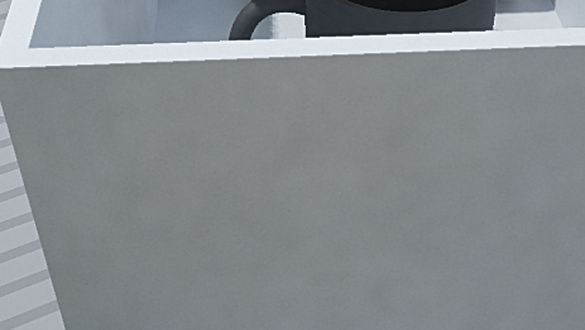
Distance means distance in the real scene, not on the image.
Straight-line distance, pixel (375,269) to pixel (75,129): 4in.
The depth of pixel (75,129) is 11in.
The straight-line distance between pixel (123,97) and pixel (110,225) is 2in.
